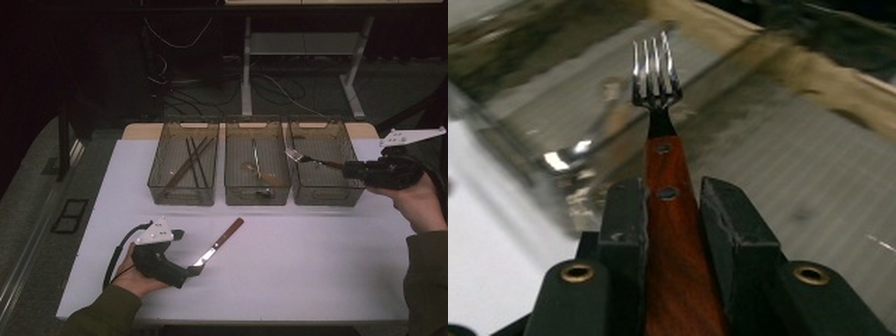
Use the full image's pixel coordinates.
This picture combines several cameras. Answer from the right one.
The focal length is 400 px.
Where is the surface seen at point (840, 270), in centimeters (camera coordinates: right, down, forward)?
(10.8, 6.7, 26.7)

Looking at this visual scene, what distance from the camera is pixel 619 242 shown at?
0.241 ft

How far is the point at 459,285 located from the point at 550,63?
8.95 inches

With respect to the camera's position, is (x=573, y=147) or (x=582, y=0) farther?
(x=582, y=0)

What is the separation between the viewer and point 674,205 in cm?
11.3

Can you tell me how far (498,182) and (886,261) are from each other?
28.4cm

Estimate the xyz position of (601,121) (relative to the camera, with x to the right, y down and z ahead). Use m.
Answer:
(-0.063, -0.040, 0.349)

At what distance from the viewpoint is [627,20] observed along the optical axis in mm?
434

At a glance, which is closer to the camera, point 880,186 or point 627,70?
point 880,186

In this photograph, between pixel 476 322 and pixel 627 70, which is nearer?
pixel 476 322

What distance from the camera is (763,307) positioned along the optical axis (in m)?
0.08

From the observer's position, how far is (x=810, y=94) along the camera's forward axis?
376mm

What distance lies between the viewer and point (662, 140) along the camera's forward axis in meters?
0.17

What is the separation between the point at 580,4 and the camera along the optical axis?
37.8 cm

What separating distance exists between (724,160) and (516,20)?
0.21 meters

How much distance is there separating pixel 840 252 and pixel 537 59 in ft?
1.00

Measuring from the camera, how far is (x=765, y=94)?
373mm
